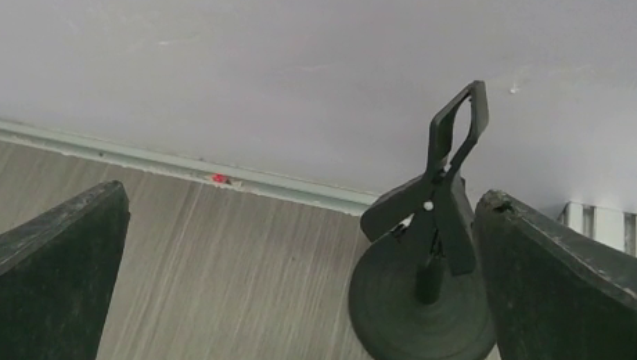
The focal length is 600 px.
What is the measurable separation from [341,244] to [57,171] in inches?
10.27

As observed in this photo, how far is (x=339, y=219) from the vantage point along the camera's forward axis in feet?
1.579

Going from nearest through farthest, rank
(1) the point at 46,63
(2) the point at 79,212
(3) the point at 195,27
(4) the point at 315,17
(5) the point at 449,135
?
(2) the point at 79,212
(5) the point at 449,135
(4) the point at 315,17
(3) the point at 195,27
(1) the point at 46,63

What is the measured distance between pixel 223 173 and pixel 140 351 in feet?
0.503

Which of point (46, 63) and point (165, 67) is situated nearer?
point (165, 67)

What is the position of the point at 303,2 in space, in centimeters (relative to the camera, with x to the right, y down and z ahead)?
(-0.9, -10.3, 34.1)

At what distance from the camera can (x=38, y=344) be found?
0.344ft

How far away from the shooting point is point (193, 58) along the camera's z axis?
420 millimetres

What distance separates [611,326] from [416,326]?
34.7 centimetres

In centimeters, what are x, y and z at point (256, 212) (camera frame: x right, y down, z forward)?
(-5.0, 2.6, 49.0)

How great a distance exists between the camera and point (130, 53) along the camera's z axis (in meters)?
0.433

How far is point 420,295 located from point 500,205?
1.000ft

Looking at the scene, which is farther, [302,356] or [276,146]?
[276,146]

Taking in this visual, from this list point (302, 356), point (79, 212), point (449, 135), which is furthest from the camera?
point (302, 356)

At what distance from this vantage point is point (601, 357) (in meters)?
0.088

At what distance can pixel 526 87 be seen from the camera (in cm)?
36.0

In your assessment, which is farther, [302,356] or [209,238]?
[209,238]

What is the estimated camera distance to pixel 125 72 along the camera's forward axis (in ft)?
1.504

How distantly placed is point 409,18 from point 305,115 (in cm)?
13.7

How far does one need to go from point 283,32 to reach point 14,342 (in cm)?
29.9

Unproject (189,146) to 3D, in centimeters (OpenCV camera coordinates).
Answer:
(-11.3, -3.0, 52.1)

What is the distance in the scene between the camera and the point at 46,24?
0.428 meters

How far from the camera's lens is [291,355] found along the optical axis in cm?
43.6
